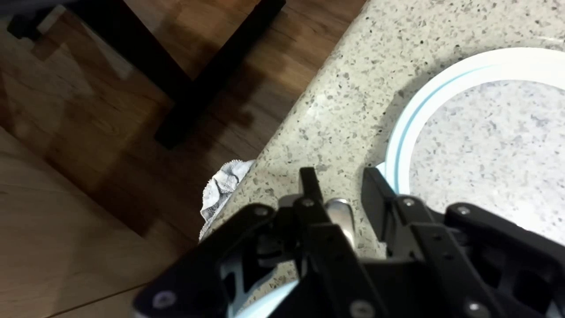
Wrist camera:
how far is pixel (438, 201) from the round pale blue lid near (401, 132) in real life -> approximately 0.05 m
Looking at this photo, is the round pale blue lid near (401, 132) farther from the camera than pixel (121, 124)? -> no
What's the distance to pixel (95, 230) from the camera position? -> approximately 0.84 m
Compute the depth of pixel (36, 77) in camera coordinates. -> approximately 1.30 m
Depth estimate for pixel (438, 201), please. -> approximately 0.22 m
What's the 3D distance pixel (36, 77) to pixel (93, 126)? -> approximately 0.35 m
